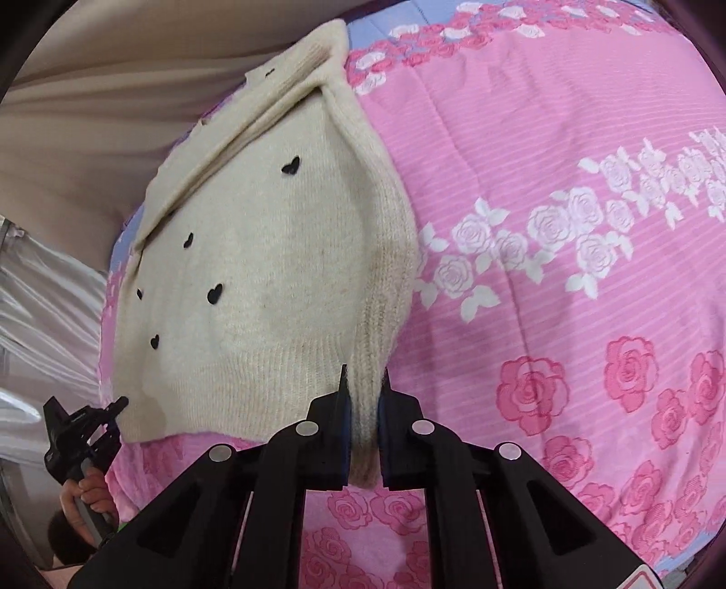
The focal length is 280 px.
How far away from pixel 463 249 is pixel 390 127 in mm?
120

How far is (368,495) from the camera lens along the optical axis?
0.429 ft

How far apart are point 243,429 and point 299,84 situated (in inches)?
13.46

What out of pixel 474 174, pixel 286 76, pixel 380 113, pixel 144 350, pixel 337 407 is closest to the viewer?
pixel 337 407

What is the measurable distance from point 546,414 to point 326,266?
15.1 cm

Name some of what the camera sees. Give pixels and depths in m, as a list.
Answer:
- pink rose bedspread (566, 158): 0.120 m

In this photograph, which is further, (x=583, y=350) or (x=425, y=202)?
(x=425, y=202)

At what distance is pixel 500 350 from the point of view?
0.393ft

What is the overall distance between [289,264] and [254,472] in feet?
0.50

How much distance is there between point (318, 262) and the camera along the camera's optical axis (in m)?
0.18

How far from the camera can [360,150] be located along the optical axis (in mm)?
163

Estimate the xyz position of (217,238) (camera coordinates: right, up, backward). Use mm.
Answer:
(-147, 67, -253)

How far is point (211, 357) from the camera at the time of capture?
215 millimetres

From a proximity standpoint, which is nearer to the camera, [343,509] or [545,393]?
[545,393]

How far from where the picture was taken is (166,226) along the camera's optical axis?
1.105 ft

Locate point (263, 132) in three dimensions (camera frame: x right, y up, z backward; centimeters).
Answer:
(-10.9, 19.2, -25.6)

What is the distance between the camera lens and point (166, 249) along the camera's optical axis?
32.0 cm

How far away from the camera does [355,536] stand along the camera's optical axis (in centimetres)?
12.6
